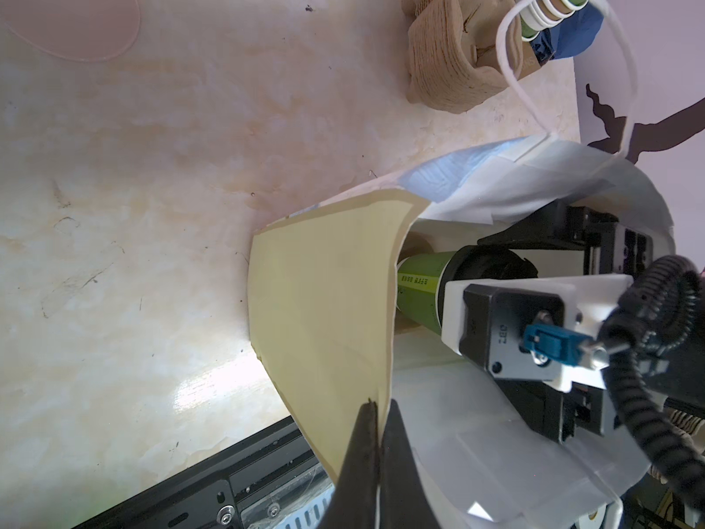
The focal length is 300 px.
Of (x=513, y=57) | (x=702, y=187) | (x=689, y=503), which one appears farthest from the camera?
(x=702, y=187)

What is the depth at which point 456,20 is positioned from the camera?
27.7 cm

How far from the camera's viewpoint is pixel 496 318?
4.85 inches

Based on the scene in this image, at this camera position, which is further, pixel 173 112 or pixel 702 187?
pixel 702 187

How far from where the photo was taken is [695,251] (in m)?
0.517

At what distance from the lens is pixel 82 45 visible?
9.84 inches

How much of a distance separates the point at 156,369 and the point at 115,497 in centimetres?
10.3

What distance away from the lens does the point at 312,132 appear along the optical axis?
33.6cm

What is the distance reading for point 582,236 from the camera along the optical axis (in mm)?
157

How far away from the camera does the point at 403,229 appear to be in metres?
0.091

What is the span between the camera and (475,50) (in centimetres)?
33.4

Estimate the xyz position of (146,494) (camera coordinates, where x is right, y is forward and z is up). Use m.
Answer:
(-0.179, 0.282, -0.187)

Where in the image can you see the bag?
(322, 298)

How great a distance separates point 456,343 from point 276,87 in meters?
0.305

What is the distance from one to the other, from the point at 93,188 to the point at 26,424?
178 millimetres

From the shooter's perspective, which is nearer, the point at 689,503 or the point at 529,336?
the point at 689,503

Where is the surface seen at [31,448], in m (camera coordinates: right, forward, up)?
(-0.248, 0.257, -0.133)

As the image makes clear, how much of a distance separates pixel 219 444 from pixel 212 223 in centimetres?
20.7
